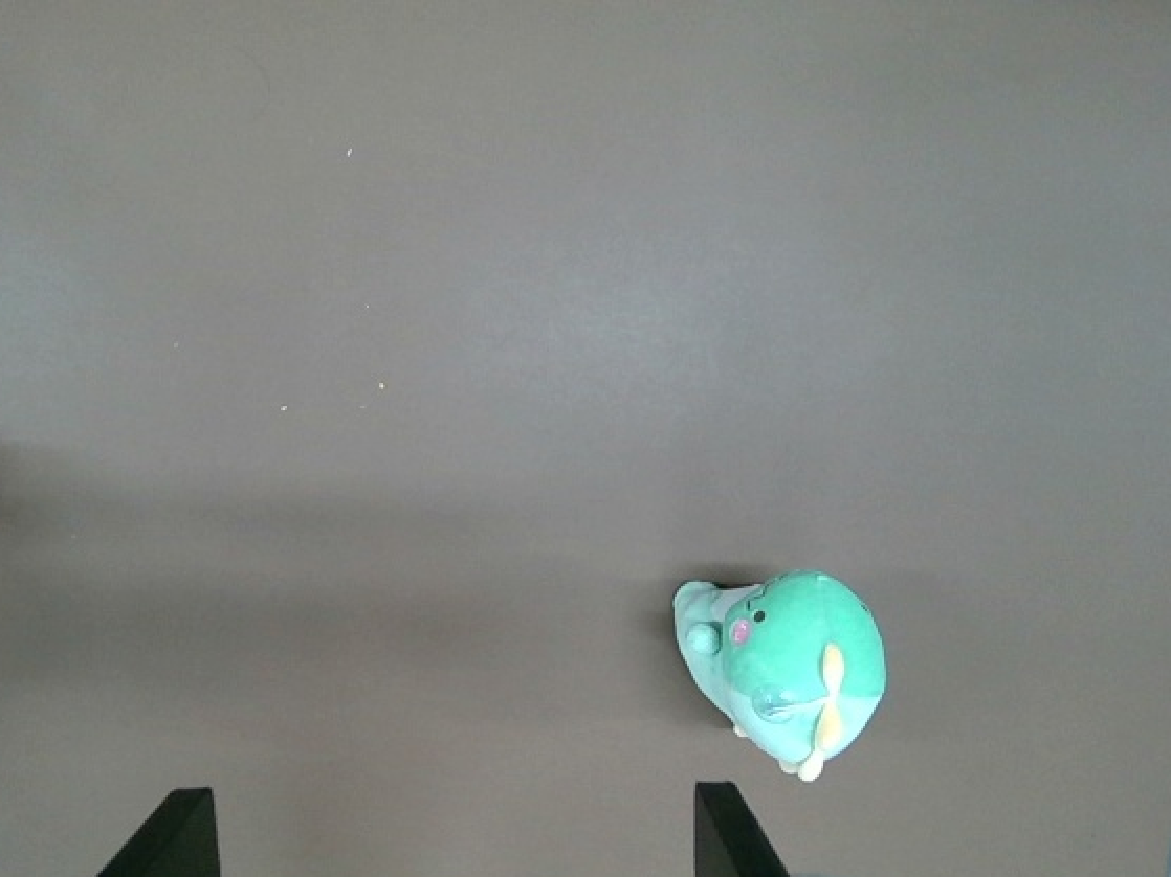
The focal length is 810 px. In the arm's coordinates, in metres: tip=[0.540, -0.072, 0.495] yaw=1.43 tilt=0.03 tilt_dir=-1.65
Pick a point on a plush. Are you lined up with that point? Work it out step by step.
Plush: at (782, 660)
Going straight down, the gripper lands at: (508, 506)
Gap right in the image ≈ 0.172 m
Gap up in the image ≈ -0.078 m
Image right, in the arm's axes = (cos(yaw), sin(yaw)) = (cos(1.43), sin(1.43)) = (0.140, 0.990)
Image up, in the arm's axes = (-sin(yaw), cos(yaw)) = (-0.990, 0.140)
Move = gap right × image right + gap up × image up = 0.172 × (0.140, 0.990) + (-0.078) × (-0.990, 0.140) = (0.101, 0.159) m
New position = tip + move = (0.540, -0.072) + (0.101, 0.159) = (0.641, 0.087) m
Distance to move = √(0.101² + 0.159²) = 0.188 m
Lined up (within 0.02 m)? 0.188 ≥ 0.02, so no
